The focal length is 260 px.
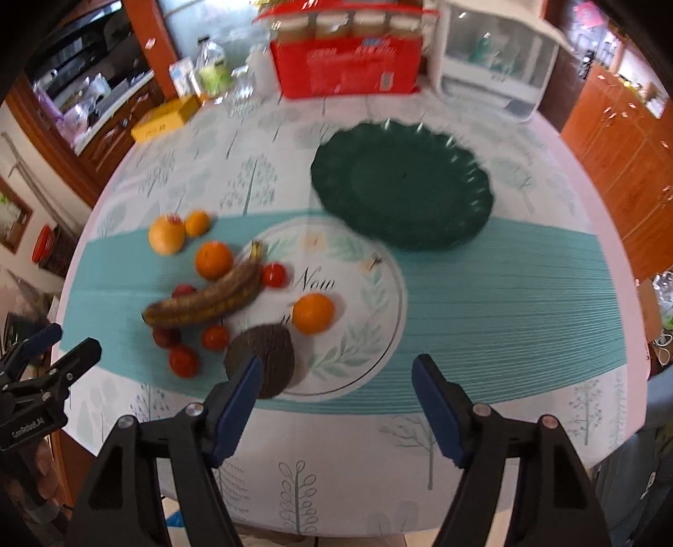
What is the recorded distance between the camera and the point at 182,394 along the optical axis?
231mm

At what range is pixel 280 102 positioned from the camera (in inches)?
17.07

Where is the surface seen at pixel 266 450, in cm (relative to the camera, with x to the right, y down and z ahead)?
(-7.0, 15.7, 20.9)

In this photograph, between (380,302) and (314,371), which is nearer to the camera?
(314,371)

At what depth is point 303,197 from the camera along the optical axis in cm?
31.7

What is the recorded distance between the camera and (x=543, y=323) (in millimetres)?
235

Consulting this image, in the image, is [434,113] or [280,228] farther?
[434,113]

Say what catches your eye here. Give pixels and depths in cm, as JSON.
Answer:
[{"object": "white printed plate", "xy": [362, 320], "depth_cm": 25.3}]

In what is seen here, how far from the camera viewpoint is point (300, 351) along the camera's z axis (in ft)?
0.804

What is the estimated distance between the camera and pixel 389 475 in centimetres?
19.4

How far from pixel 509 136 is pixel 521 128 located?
85 mm

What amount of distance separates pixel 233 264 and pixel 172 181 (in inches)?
9.82

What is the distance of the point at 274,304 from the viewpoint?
265 millimetres

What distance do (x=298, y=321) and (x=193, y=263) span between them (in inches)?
6.82

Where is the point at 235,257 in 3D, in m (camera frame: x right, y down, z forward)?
(-0.122, -0.038, 0.289)

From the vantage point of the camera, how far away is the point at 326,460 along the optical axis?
0.668ft

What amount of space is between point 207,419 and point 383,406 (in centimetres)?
18.8

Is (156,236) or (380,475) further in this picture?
(156,236)
